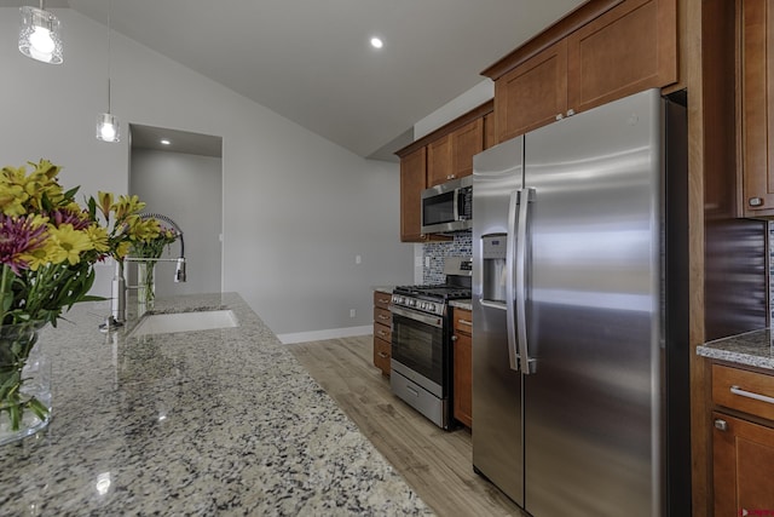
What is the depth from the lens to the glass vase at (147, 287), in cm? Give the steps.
Edges: (145, 260), (145, 312)
Physical span across the view ≈ 31.0 cm
Span in the image = 312 - 260 = 52 px
Focal length ≈ 360 px
Distance from the camera = focal length × physical span / span in the image = 360 × 31.0 / 52 = 214.6 cm
